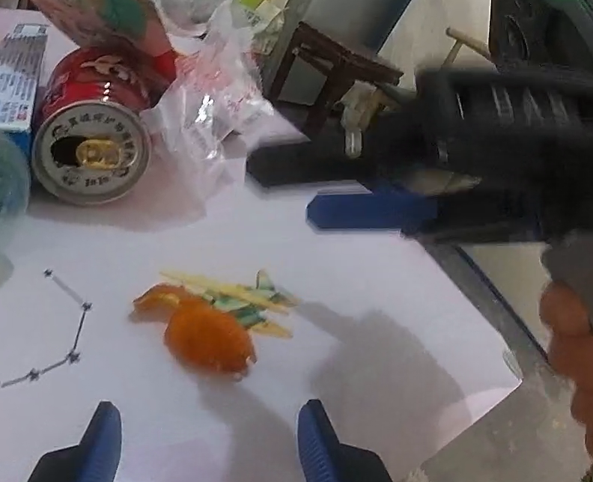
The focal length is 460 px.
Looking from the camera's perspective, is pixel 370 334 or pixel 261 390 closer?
pixel 261 390

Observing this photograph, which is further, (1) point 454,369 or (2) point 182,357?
(1) point 454,369

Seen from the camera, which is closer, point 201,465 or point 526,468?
point 201,465

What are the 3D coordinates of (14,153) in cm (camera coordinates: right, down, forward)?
(-10.0, -3.5, 14.3)

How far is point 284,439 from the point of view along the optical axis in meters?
0.169

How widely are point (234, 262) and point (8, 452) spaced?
151mm

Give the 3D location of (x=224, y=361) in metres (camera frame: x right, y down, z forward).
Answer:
(-0.028, 0.048, 0.178)

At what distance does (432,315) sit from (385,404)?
0.100 m

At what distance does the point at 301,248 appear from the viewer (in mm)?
283

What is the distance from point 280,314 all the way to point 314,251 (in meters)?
0.070

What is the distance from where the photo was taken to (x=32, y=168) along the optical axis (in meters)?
0.198

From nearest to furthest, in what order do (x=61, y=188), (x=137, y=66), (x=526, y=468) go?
1. (x=61, y=188)
2. (x=137, y=66)
3. (x=526, y=468)

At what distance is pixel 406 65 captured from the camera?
187.2cm

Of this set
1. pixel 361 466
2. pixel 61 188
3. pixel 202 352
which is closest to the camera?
pixel 361 466

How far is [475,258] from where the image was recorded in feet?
5.460

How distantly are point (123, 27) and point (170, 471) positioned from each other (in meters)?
0.219

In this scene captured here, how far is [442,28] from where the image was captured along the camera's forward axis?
174.1 centimetres

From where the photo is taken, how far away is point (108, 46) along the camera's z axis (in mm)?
241

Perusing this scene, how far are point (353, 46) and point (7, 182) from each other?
1624mm

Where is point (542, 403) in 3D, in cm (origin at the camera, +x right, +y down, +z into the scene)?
(79.0, 46.4, 122.9)

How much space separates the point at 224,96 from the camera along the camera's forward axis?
26.0cm

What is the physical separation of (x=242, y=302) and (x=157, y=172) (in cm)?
11.3

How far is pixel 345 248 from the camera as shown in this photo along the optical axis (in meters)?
0.307
